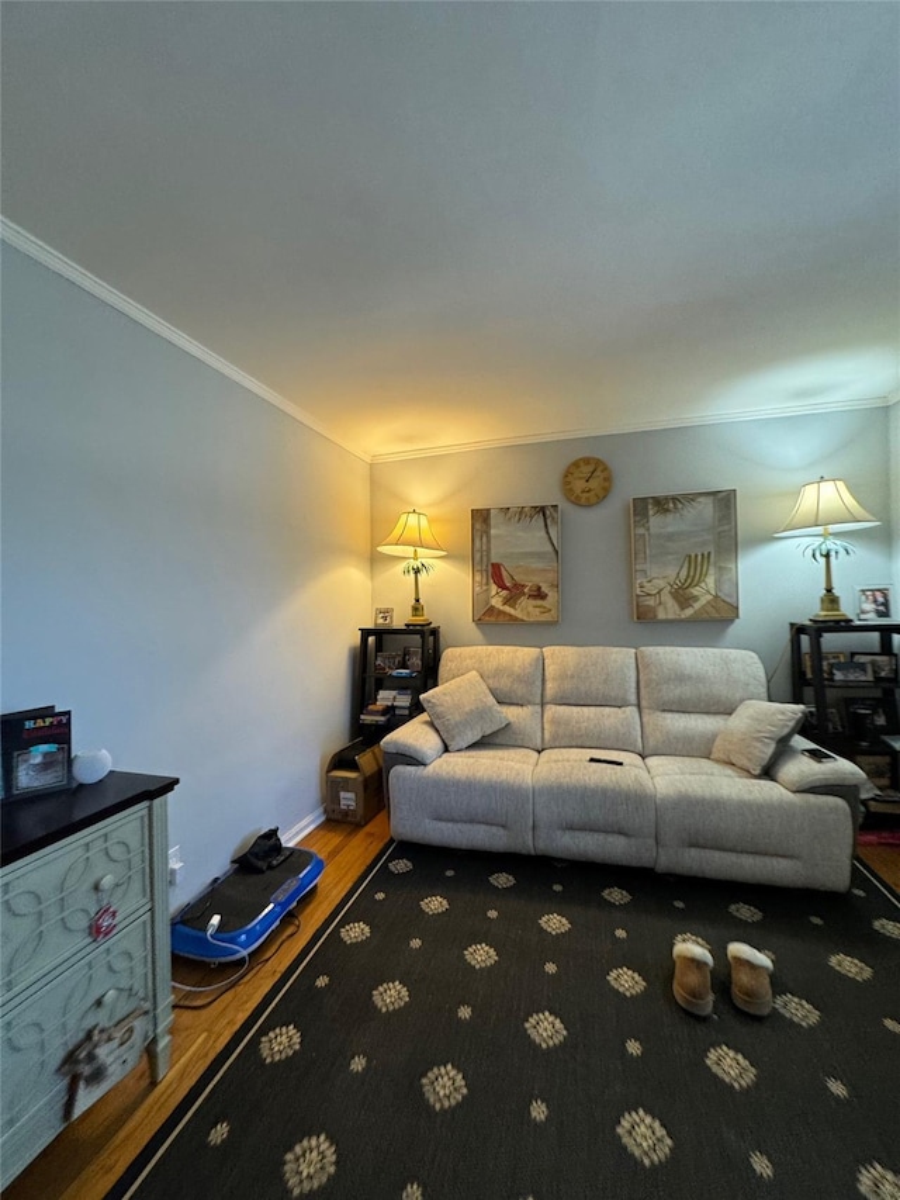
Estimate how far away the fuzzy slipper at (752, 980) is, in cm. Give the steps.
Edge pixels: (747, 944), (754, 1017)
Actual size parallel to the image plane ≈ 22.9 cm
Size in the image = √((754 − 747)² + (1017 − 944)²) = 73 px
Focal length ≈ 430 px
Distance = focal length × actual size ÷ size in the image = 430 × 22.9 ÷ 73 = 134.9 cm
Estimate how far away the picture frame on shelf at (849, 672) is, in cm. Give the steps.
Edge pixels: (831, 672), (874, 672)
Actual size parallel to the image plane ≈ 24.3 cm
Size in the image = 874 − 831 = 43 px
Distance = focal length × actual size ÷ size in the image = 430 × 24.3 ÷ 43 = 243.0 cm
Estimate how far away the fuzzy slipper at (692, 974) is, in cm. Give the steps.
Edge pixels: (692, 940), (692, 1015)
Actual size parallel to the image plane ≈ 23.5 cm
Size in the image = 1015 − 940 = 75 px
Distance = focal length × actual size ÷ size in the image = 430 × 23.5 ÷ 75 = 134.7 cm
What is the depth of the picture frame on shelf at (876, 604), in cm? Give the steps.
Edge pixels: (857, 616), (894, 616)
Actual size parallel to the image plane ≈ 22.2 cm
Size in the image = 894 − 857 = 37 px
Distance = focal length × actual size ÷ size in the image = 430 × 22.2 ÷ 37 = 258.0 cm
